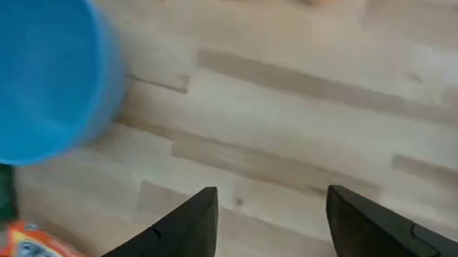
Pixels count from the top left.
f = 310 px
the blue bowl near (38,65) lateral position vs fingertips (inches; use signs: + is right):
-8.3
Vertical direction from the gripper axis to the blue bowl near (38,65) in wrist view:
up
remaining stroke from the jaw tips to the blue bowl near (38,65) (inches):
7.9
